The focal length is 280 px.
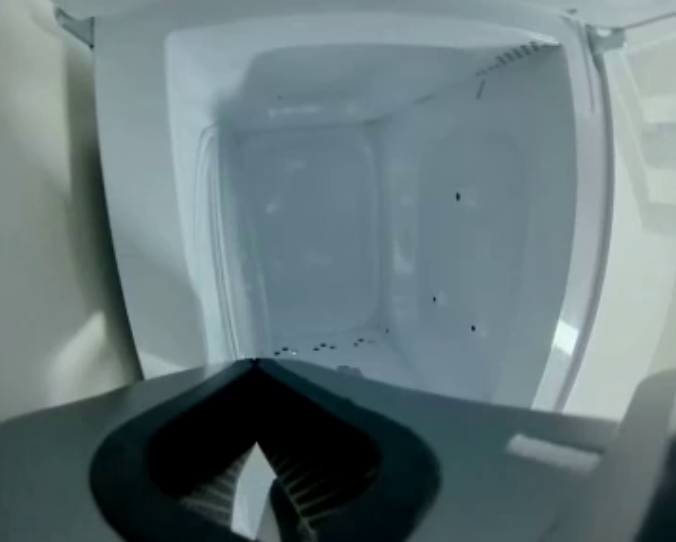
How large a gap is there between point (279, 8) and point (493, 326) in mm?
239

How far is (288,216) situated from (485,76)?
252 millimetres

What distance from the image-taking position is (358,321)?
405 millimetres

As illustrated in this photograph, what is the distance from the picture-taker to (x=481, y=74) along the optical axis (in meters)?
0.165

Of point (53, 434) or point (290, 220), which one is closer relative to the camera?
point (53, 434)

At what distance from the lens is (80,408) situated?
0.055 m

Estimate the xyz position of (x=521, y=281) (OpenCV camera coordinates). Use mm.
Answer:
(123, 10, 187)

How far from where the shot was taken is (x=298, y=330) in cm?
39.1

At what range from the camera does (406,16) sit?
98 millimetres

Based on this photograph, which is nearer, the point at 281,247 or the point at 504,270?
the point at 504,270

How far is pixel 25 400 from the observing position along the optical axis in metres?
0.065

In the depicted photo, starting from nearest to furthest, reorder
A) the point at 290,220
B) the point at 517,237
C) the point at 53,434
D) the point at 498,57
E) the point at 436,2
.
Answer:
the point at 53,434 → the point at 436,2 → the point at 498,57 → the point at 517,237 → the point at 290,220

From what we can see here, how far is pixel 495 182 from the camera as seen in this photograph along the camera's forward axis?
189 mm

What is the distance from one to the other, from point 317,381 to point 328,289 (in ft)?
0.968

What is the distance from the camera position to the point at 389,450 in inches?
2.50

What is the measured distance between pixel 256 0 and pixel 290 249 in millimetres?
294

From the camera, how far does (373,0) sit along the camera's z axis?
0.088 metres

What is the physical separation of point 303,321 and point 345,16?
352 mm

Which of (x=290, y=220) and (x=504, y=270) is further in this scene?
(x=290, y=220)

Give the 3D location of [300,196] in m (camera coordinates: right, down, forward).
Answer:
(-0.044, -0.091, 0.338)

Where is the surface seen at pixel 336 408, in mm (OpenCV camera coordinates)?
(1, 39, 80)

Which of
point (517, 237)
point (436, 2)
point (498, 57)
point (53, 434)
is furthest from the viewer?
point (517, 237)

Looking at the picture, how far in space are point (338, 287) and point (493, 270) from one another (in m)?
0.215
